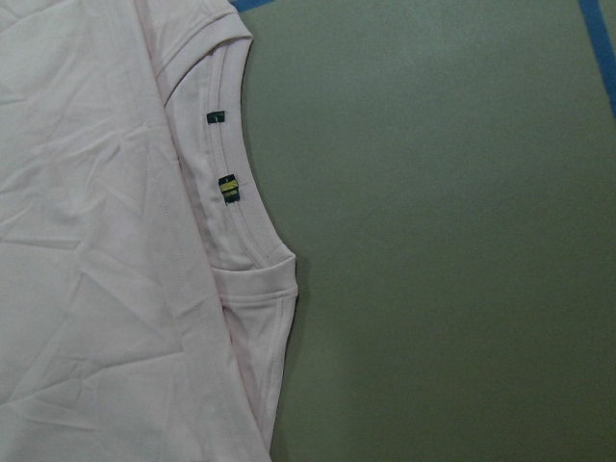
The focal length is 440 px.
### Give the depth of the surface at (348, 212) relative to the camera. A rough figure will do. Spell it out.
Twenty-eight centimetres.

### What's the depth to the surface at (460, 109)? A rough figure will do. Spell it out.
Twenty-seven centimetres.

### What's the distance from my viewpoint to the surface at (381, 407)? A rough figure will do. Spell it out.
Twenty-six centimetres.

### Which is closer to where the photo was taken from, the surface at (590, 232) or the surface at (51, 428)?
The surface at (590, 232).

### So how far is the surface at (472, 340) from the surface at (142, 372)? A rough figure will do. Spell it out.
Twenty-one centimetres.

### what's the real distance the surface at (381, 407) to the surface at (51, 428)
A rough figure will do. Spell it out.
Twenty-three centimetres.

